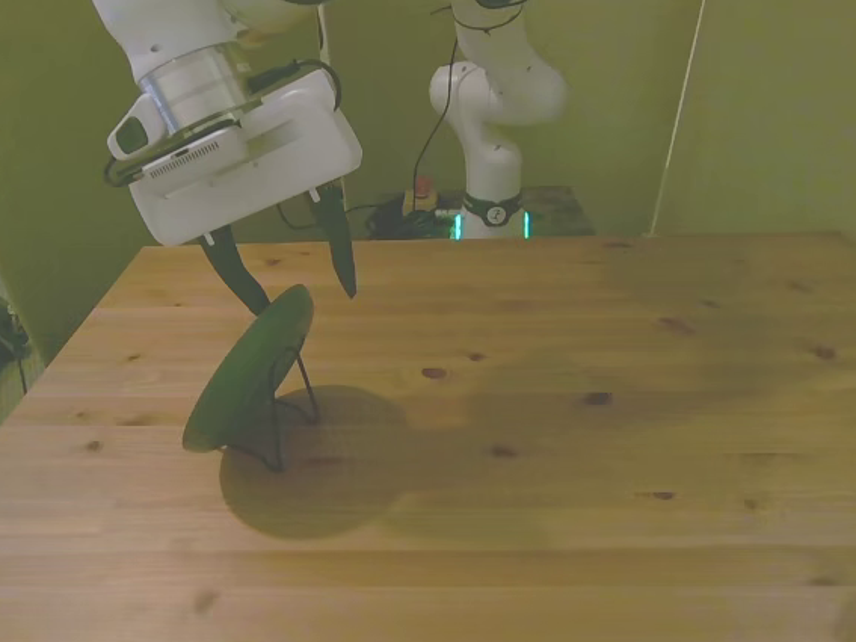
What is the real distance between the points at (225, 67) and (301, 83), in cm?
5.8
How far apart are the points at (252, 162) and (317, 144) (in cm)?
5.8
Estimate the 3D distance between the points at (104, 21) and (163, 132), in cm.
8.7
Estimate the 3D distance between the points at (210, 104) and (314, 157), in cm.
8.5
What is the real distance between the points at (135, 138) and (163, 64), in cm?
7.0
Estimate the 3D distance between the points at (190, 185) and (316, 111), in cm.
12.9
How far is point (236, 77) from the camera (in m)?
0.450
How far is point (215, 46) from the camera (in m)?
0.439
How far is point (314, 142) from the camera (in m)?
0.456
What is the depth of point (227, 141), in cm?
47.0
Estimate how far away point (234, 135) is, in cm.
46.6
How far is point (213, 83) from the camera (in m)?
0.439
